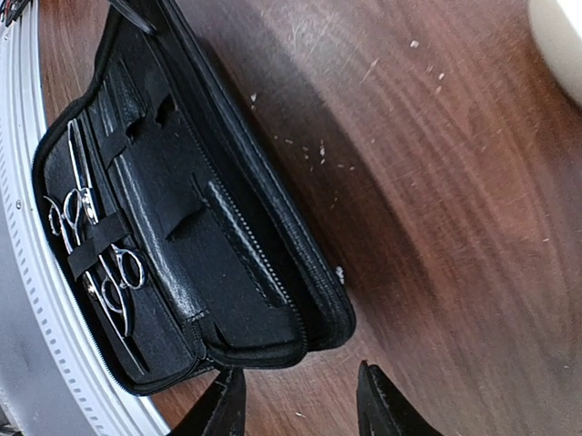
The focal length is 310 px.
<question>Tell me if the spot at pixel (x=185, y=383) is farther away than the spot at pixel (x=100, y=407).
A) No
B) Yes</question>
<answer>A</answer>
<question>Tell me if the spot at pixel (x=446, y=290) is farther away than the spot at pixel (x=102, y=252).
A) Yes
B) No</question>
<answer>B</answer>
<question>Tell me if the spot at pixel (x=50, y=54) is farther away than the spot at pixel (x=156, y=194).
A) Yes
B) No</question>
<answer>A</answer>
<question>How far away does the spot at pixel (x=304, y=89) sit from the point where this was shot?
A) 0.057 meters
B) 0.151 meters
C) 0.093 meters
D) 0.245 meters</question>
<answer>B</answer>
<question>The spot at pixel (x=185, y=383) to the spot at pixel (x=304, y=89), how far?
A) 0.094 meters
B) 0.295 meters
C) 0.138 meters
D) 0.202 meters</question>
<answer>D</answer>
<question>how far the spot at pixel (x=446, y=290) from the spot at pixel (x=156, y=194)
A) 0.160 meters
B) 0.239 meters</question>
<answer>A</answer>
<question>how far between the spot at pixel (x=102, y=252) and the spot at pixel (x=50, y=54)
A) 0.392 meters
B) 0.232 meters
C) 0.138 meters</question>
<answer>B</answer>
